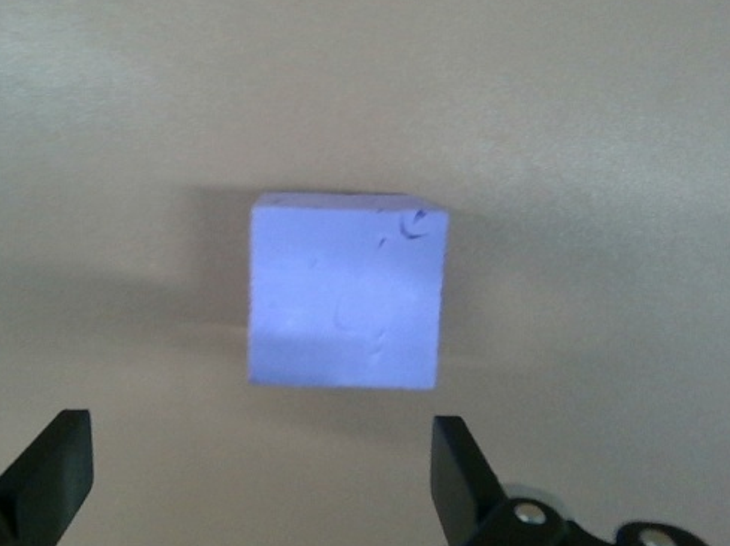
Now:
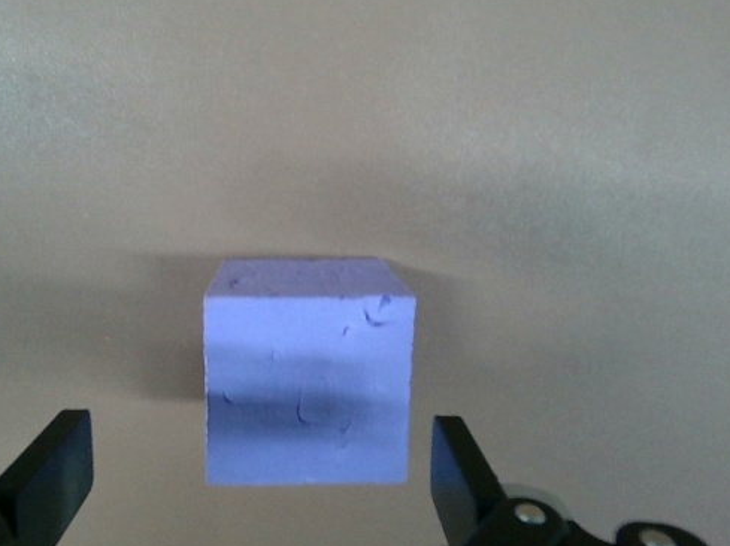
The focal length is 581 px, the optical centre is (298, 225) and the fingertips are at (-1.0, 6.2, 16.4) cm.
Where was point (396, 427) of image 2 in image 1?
[427, 335]
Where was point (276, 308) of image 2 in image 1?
[318, 218]
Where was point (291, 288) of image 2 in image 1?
[332, 205]
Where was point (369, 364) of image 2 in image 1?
[403, 274]
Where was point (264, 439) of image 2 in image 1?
[304, 343]
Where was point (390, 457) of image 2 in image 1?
[421, 363]
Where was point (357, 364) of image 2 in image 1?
[392, 274]
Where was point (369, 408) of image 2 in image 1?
[402, 316]
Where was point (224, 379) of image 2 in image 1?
[268, 284]
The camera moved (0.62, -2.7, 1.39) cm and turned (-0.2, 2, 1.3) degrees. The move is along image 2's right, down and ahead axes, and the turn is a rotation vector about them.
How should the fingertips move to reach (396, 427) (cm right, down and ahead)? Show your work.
Match in image 1: (427, 335)
Lens distortion: small
Corrected for the turn = (427, 335) rotated by (0.2, -2, -1.3) degrees = (408, 329)
Parallax in y = 329 - 427 = -98 px
Pixels from centre = 329 - 225 = 104 px
Depth = (focal length * move down - pixels from centre * move ahead) / parallax = (581 * (-2.7) - 104 * 1.39) / (-98) = (-1568.7 - 144.56) / (-98) = -1713.26 / (-98) = 17.5 cm
Right of the camera = (x - centre x) * depth / focal length = (396 - 298) * 17.5 / 581 = 3.0 cm
Down from the camera = (y - centre y) * depth / focal length = (427 - 225) * 17.5 / 581 = 6.1 cm
Offset = (right, down, depth) - fingertips = (3.0, 6.1, 17.5) - (-1.0, 6.2, 16.4) = (4.0, -0.1, 1.1) cm
Is that point where the fingertips would close? maybe
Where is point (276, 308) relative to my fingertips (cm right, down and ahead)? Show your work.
Match in image 1: (318, 218)
Lens distortion: small
Corrected for the turn = (318, 218) rotated by (0.2, -2, -1.3) degrees = (298, 216)
Parallax in y = 216 - 308 = -92 px
Pixels from centre = 216 - 225 = -9 px
Depth = (focal length * move down - pixels from centre * move ahead) / parallax = (581 * (-2.7) - (-9) * 1.39) / (-92) = (-1568.7 - (-12.51)) / (-92) = -1556.19 / (-92) = 16.9 cm
Right of the camera = (x - centre x) * depth / focal length = (276 - 298) * 16.9 / 581 = -0.6 cm
Down from the camera = (y - centre y) * depth / focal length = (308 - 225) * 16.9 / 581 = 2.4 cm
Offset = (right, down, depth) - fingertips = (-0.6, 2.4, 16.9) - (-1.0, 6.2, 16.4) = (0.4, -3.8, 0.5) cm
Is that point where the fingertips would close? no
